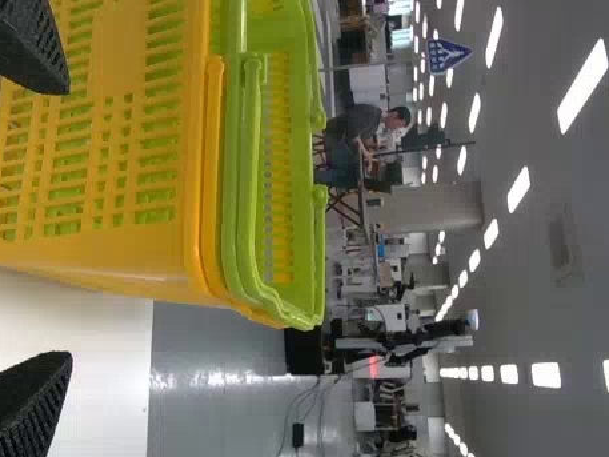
In this photo, does the spot at pixel (220,344) lie less than 1m from the point the shot was taken from? -> nope
Distance, the spot at pixel (285,73) to the spot at pixel (411,163), in m? -> Around 8.52m.
delta depth the spot at pixel (411,163) vs the spot at pixel (285,329), in m? -> The gap is 4.41m.
Taking depth into account, what's the distance between the spot at pixel (285,329) and the spot at pixel (467,223), in m? -> Straight line: 4.27m.
